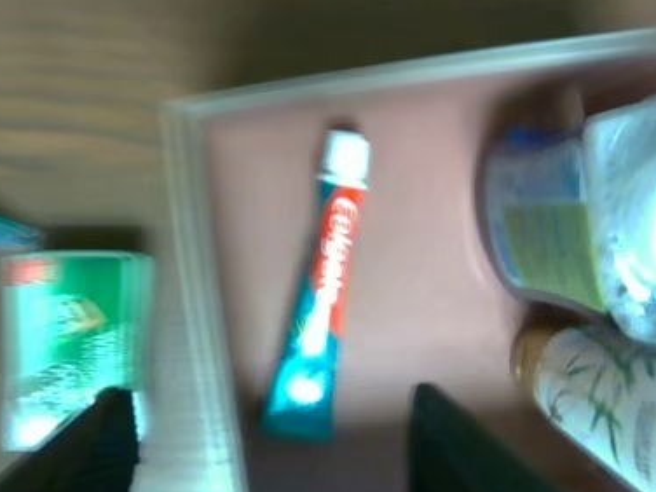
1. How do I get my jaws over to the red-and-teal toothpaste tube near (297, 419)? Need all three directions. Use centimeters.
2.0cm to the right / 13.7cm down / 13.1cm forward
